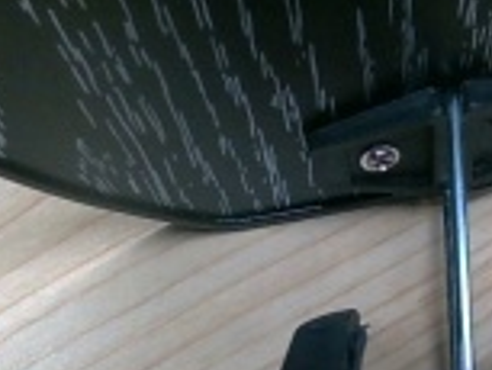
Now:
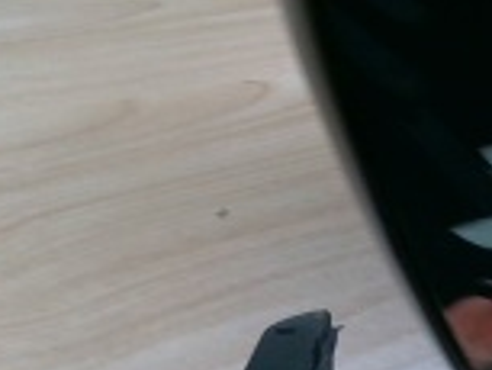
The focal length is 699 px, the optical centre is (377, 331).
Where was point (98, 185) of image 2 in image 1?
out of view
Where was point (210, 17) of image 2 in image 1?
out of view
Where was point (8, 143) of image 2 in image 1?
out of view
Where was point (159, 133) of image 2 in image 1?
out of view
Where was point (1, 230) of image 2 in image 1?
out of view
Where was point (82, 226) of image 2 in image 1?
out of view
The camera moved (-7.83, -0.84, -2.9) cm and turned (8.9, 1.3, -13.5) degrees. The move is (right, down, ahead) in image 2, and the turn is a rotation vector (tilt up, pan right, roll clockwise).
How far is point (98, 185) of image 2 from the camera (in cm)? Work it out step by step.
In image 1: out of view, so can't triangulate
Depth by eye: about 18.2 cm
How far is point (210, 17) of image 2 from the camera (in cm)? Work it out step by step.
In image 1: out of view, so can't triangulate
Depth by eye: about 24.7 cm
